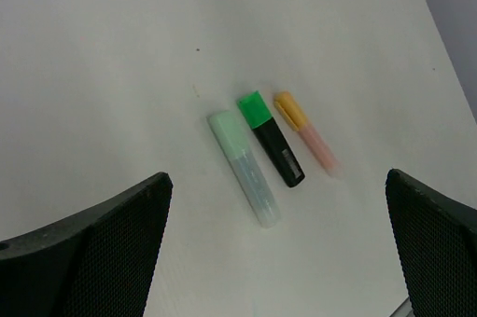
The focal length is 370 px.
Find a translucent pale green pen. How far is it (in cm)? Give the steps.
Position in the image: (228, 130)
Endpoints: (219, 113), (275, 224)
Span in the image = √((275 − 219)² + (224 − 113)²) = 124 px
Real span ≈ 12.1 cm
Depth = focal length × real span / span in the image = 370 × 12.1 / 124 = 36.1 cm
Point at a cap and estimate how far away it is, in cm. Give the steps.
Position in the image: (252, 105)
Endpoints: (246, 96), (262, 123)
Span in the image = √((262 − 246)² + (123 − 96)²) = 31 px
Real span ≈ 3.2 cm
Depth = focal length × real span / span in the image = 370 × 3.2 / 31 = 38.2 cm
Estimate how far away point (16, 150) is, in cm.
24.9
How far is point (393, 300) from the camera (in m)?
0.430
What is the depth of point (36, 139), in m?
0.258
